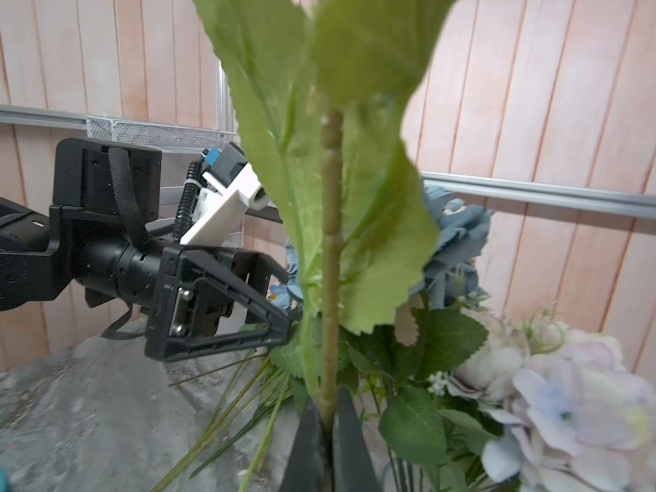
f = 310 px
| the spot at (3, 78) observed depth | 515 mm |
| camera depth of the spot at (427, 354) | 164 mm |
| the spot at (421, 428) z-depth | 161 mm |
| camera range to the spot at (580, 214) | 507 mm |
